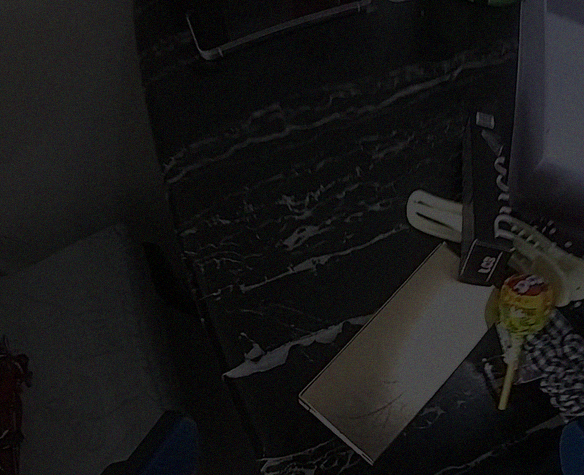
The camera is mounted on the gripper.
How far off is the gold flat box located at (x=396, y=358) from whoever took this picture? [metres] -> 0.184 m
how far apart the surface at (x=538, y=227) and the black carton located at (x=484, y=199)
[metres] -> 0.051 m
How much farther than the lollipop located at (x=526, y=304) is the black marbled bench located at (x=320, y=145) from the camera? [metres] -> 0.114 m
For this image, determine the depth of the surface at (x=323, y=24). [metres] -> 0.326 m
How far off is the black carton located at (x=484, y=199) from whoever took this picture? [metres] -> 0.193 m
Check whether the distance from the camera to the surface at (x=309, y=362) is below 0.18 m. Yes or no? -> No
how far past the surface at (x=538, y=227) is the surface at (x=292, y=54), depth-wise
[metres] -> 0.099 m
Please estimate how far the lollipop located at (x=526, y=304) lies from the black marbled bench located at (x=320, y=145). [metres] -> 0.163 m
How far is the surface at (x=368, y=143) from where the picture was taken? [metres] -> 0.275 m
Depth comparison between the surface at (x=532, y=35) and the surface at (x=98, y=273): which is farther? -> The surface at (x=98, y=273)
